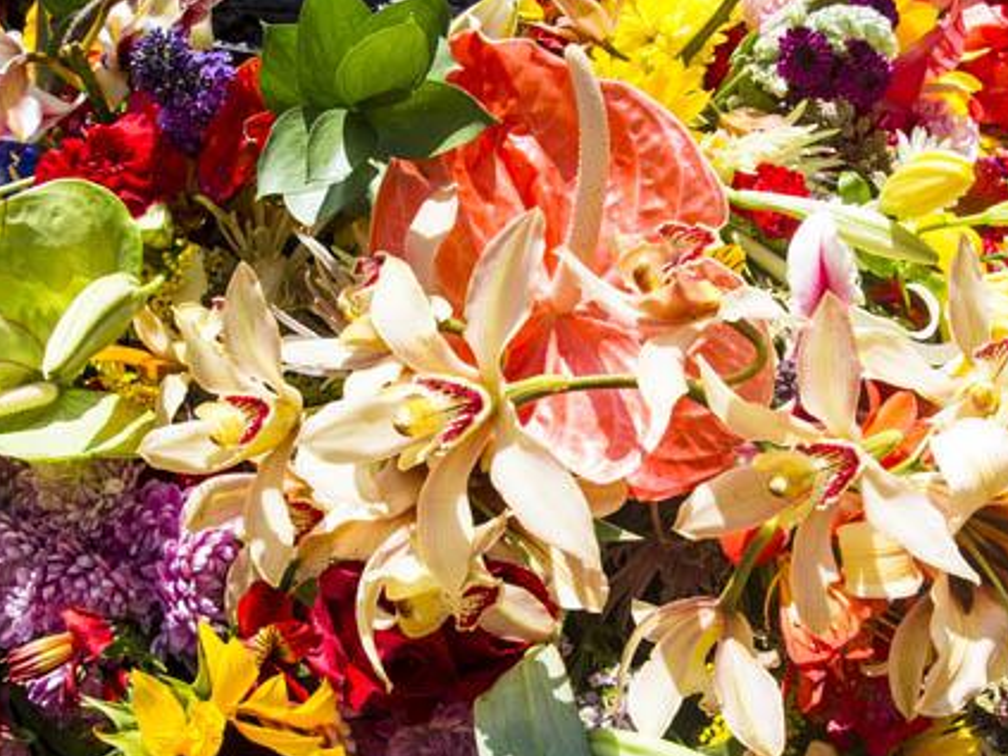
- length estimate for the white lily located at column 463, row 418: 4.5 inches
